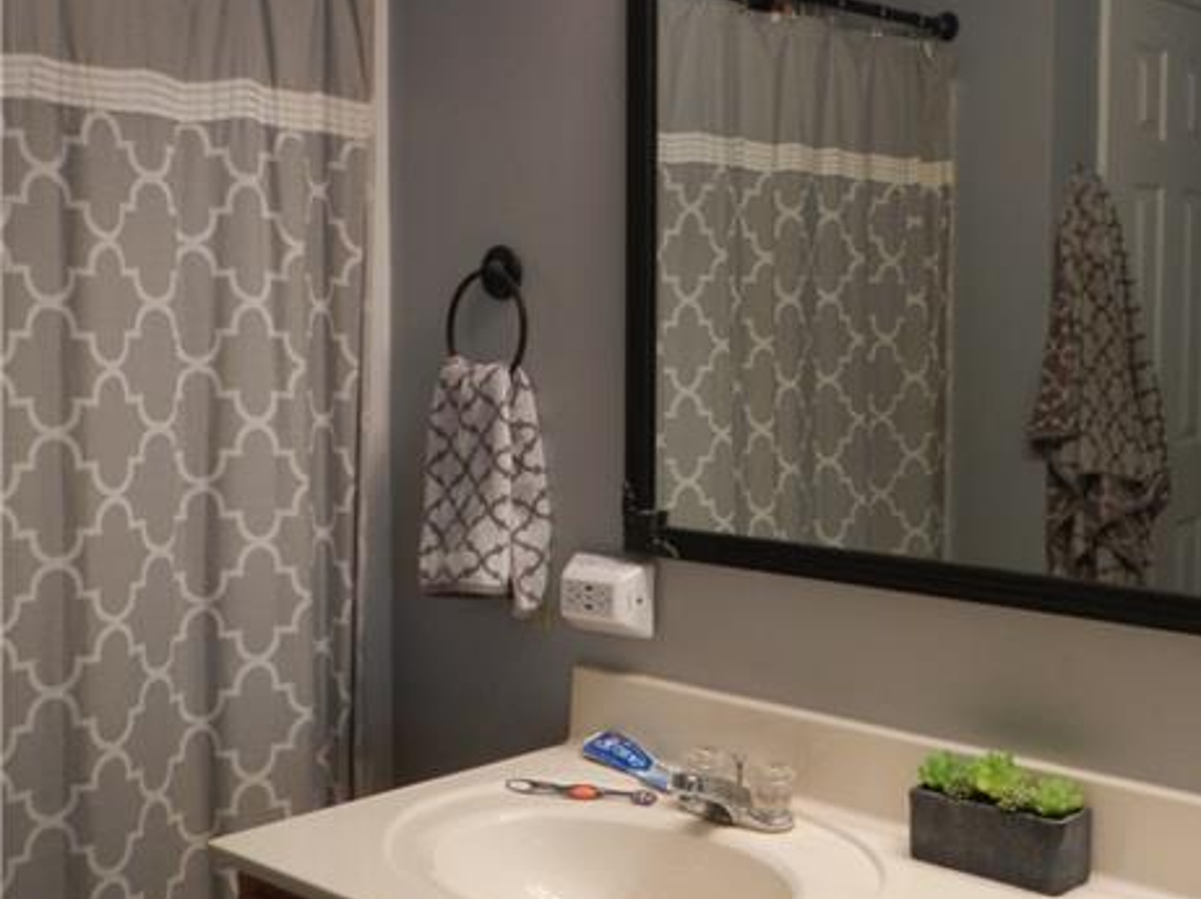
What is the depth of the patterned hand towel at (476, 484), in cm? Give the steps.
Edges: (495, 361), (482, 598)
Physical span ≈ 32.7 cm
Apparent span = sqrt((495 - 482)^2 + (598 - 361)^2) = 237 px
Focal length ≈ 1620 px
Distance from the camera = focal length * physical span / apparent span = 1620 * 32.7 / 237 = 223.5 cm
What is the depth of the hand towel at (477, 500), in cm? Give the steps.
Edges: (499, 361), (485, 599)
Physical span ≈ 32.7 cm
Apparent span = sqrt((499 - 485)^2 + (599 - 361)^2) = 238 px
Distance from the camera = focal length * physical span / apparent span = 1620 * 32.7 / 238 = 222.6 cm
